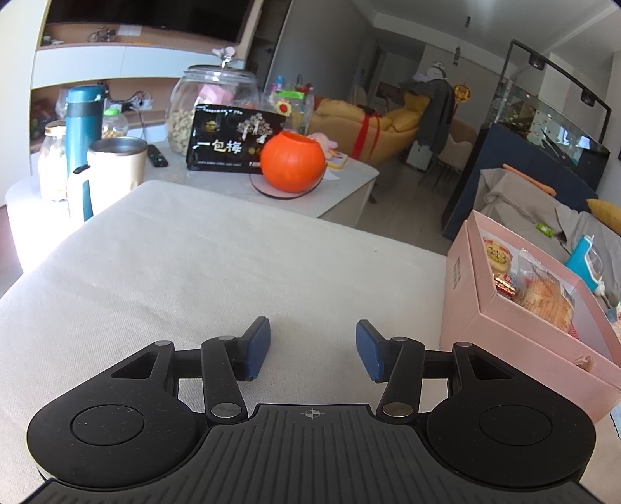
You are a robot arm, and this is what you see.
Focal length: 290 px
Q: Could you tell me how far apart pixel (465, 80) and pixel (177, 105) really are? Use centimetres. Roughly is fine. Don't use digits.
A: five hundred forty-seven centimetres
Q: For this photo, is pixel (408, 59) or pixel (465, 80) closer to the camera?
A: pixel (465, 80)
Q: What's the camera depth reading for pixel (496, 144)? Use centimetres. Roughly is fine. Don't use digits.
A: one hundred fifty-one centimetres
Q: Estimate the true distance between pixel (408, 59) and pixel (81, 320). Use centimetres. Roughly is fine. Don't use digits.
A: six hundred forty-six centimetres
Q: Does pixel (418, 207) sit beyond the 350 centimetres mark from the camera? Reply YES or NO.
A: NO
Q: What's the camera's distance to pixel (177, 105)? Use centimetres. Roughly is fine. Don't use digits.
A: sixty-four centimetres
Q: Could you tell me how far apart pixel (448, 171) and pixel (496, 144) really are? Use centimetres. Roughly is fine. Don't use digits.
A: one hundred eighty-six centimetres
